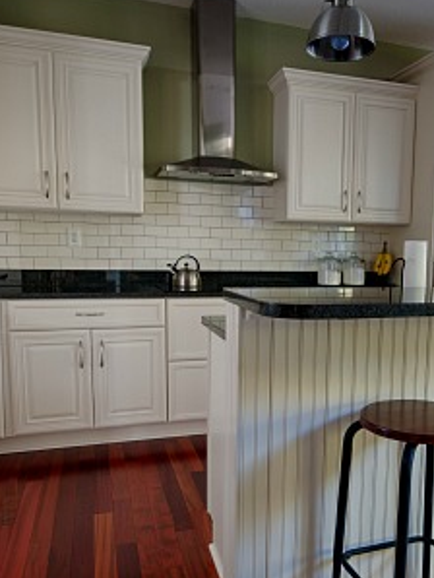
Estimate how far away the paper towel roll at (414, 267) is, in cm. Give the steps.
Edge pixels: (415, 239), (414, 288)
Real size ≈ 18.7 cm
Apparent size = √((415 - 414)² + (288 - 239)²) = 49 px
Focal length ≈ 520 px
Distance = focal length × real size / apparent size = 520 × 18.7 / 49 = 198.4 cm
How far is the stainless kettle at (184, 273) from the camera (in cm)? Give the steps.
Edge pixels: (184, 254), (184, 292)
Real size ≈ 26.0 cm
Apparent size = 292 - 254 = 38 px
Distance = focal length × real size / apparent size = 520 × 26.0 / 38 = 355.8 cm
